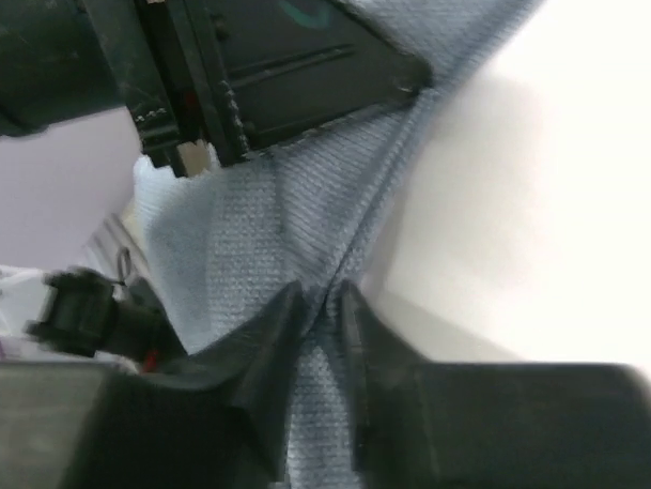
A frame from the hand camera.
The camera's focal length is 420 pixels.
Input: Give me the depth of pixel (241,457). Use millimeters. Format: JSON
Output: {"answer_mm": 63}
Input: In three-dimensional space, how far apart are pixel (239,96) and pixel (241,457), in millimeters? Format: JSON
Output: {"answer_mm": 104}
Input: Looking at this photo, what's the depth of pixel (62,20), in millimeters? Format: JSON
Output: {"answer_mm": 105}
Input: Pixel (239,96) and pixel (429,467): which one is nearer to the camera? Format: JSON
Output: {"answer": "pixel (429,467)"}
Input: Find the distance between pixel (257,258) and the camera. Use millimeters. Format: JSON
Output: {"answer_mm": 155}
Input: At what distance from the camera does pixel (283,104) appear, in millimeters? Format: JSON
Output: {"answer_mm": 137}
